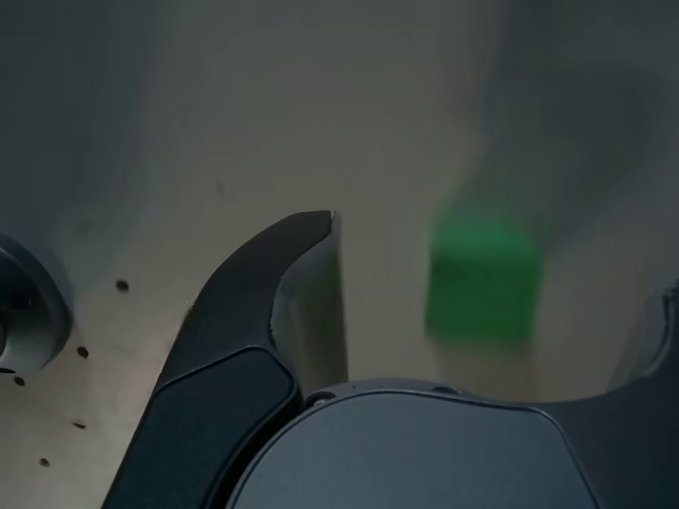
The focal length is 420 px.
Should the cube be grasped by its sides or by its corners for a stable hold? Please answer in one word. Sides.
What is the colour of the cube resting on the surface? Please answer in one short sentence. The cube is green.
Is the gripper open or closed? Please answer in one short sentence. The gripper is open.
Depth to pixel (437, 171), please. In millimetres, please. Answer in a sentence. The camera is separated from pixel (437, 171) by 183 mm.
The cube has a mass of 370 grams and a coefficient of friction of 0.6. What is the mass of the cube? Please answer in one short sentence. The mass of the cube is 370 grams.
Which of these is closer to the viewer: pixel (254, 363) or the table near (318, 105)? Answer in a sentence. Depth-wise, of pixel (254, 363) and the table near (318, 105), the nearer is pixel (254, 363).
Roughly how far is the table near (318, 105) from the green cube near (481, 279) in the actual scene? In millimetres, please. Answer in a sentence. The segment joining the table near (318, 105) and the green cube near (481, 279) has a length of 111 mm.
